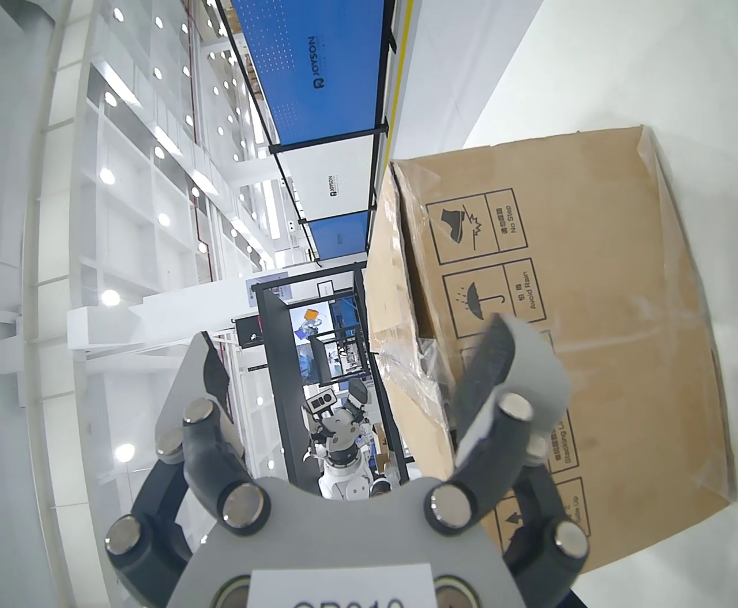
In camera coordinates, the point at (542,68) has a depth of 9 in.
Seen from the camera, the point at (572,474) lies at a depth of 5 in.
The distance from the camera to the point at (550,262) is 5 in.
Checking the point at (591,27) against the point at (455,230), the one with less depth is the point at (455,230).
